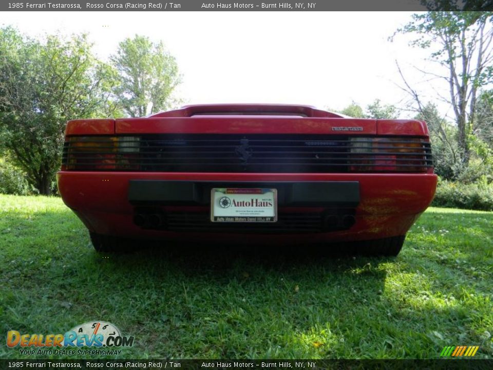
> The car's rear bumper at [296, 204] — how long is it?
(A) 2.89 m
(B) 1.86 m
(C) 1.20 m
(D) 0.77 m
B
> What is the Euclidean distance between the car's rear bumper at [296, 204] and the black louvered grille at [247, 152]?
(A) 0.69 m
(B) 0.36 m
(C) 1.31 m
B
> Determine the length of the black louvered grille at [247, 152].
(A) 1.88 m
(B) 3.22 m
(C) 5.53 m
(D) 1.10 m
A
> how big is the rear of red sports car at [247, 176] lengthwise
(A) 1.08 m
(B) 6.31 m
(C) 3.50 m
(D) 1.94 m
D
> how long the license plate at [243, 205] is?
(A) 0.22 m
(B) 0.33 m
B
